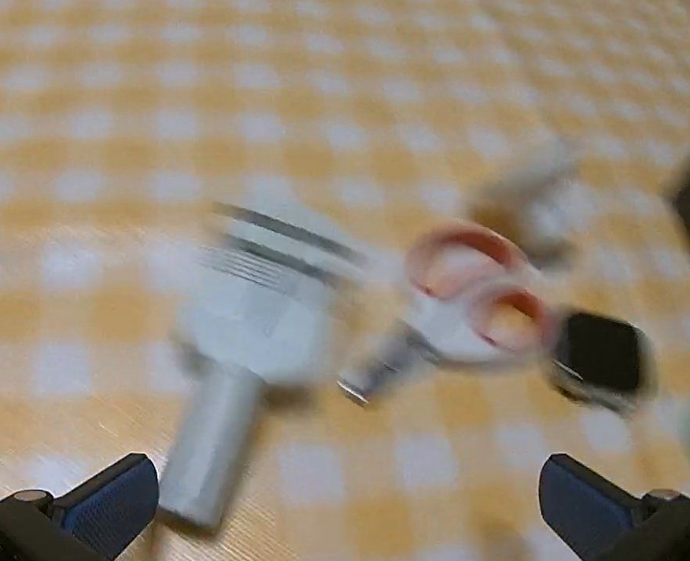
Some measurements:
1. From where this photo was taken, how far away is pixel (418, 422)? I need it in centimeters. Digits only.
19.3
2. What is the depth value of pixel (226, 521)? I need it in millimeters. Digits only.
162
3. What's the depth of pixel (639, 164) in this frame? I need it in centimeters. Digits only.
29.9
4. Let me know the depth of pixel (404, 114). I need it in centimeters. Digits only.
28.4
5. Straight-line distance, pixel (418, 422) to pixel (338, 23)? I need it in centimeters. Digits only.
23.8
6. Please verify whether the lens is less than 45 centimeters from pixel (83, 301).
Yes.
